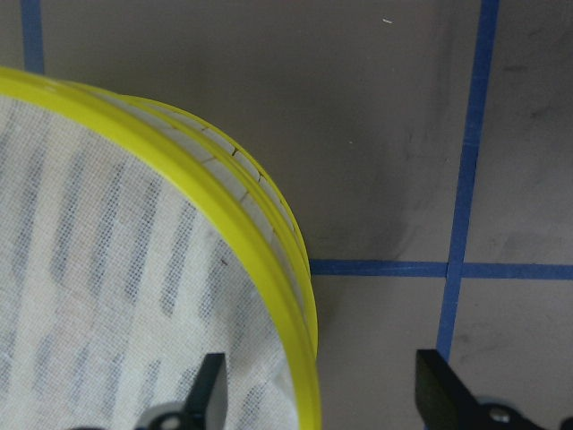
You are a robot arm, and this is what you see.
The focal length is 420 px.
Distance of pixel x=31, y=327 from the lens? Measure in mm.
That's 155 millimetres.
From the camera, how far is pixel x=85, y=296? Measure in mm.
About 153 millimetres from the camera.
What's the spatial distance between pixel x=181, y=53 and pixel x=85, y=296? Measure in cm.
Estimated: 13.4 centimetres.
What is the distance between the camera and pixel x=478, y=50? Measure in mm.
Its depth is about 225 millimetres.
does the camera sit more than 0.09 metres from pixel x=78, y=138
Yes.
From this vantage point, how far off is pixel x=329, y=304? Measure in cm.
The camera is 25.5 centimetres from pixel x=329, y=304.
